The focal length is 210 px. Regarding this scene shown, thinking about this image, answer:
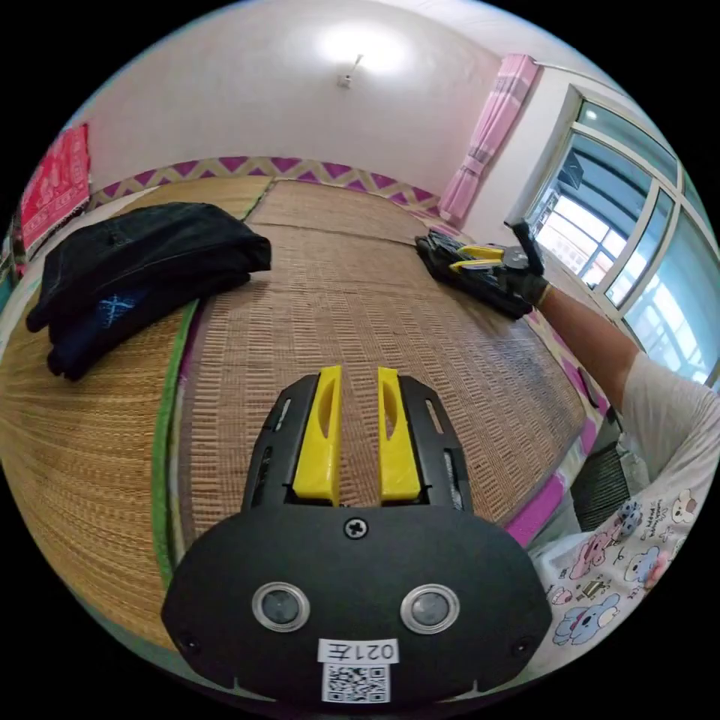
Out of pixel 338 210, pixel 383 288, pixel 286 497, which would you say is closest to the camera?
pixel 286 497

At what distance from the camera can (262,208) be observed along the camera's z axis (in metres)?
0.578

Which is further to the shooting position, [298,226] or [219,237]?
[298,226]

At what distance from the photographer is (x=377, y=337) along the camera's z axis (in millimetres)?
315

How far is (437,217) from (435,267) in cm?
146.7

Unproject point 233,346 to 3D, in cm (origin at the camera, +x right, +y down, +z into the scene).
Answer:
(-15.9, -2.4, 23.0)

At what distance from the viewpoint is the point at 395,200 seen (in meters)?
1.422

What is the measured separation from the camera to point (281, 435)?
79 millimetres

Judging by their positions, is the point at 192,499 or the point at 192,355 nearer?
the point at 192,499

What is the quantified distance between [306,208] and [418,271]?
522mm

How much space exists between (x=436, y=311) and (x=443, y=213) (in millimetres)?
1681

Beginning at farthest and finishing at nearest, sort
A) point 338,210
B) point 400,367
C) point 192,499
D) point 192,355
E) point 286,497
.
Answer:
1. point 338,210
2. point 400,367
3. point 192,355
4. point 192,499
5. point 286,497

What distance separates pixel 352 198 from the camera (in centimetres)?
97.7

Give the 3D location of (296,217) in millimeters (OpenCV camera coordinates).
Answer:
(-217, -478, 563)

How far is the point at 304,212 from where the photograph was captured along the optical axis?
61.7cm

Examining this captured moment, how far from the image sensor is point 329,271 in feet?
1.291

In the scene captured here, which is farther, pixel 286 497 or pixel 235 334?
pixel 235 334

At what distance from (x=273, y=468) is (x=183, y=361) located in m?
0.224

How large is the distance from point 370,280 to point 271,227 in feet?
1.115

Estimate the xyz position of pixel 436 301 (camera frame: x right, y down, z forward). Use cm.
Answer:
(16.0, -14.4, 44.3)

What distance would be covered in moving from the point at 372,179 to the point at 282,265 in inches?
60.66

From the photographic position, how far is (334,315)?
0.318 m

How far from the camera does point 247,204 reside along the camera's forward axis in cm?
58.1
